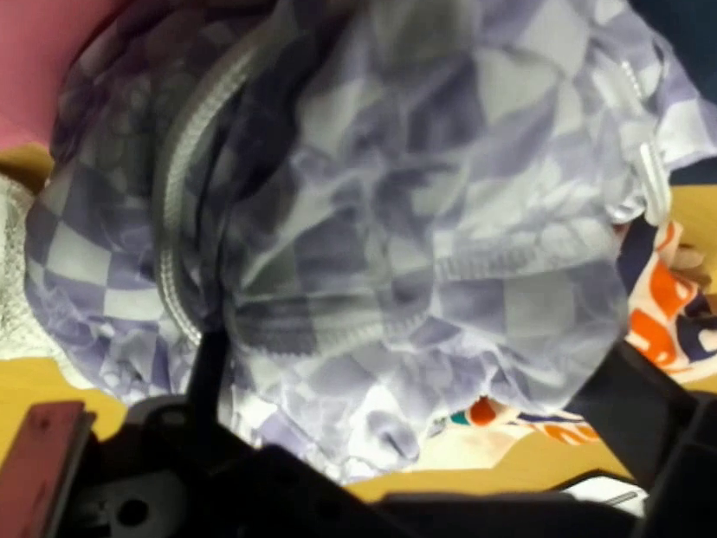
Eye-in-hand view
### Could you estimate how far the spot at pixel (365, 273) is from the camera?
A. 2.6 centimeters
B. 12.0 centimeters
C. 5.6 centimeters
B

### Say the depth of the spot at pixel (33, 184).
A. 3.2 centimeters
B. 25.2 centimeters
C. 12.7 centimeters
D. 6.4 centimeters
B

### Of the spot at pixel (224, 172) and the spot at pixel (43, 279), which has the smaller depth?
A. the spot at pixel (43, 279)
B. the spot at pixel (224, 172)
B

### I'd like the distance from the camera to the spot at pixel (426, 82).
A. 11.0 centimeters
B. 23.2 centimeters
A

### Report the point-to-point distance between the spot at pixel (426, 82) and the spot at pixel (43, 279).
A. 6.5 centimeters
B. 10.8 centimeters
B

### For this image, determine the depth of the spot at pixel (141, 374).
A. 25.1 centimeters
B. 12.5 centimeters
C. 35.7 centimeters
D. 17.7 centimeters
D

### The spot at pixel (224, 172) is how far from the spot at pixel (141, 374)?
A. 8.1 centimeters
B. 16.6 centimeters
A

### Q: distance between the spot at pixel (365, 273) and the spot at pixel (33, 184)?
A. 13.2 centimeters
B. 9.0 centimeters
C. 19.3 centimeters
C

